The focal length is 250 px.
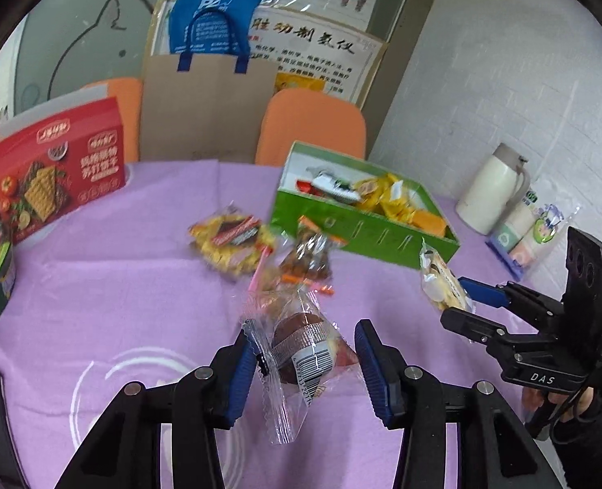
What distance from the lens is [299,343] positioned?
9.5 centimetres

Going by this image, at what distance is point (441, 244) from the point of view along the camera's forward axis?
0.321 m

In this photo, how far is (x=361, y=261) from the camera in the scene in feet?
1.109

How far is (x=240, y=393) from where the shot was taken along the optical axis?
0.075m

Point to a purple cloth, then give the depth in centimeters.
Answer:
[124, 268], 22.6 centimeters

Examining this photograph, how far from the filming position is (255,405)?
16.7 cm

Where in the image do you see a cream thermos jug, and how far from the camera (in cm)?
[492, 190], 50.2 cm

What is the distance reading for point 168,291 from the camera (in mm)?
224

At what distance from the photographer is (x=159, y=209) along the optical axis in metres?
0.312

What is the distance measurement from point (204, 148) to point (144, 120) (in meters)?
0.231

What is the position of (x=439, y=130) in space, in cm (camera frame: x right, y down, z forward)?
(51.7, -44.1, 77.3)

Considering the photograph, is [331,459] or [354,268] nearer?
[331,459]

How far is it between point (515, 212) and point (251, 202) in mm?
629

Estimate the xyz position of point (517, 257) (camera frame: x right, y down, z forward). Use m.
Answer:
(0.538, 0.020, 0.450)

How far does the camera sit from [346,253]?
1.127 feet

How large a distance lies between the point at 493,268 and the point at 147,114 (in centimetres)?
102.6

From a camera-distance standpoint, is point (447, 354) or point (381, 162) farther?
point (381, 162)

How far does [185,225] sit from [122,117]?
2.100 ft

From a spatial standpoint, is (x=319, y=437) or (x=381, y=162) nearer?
(x=319, y=437)
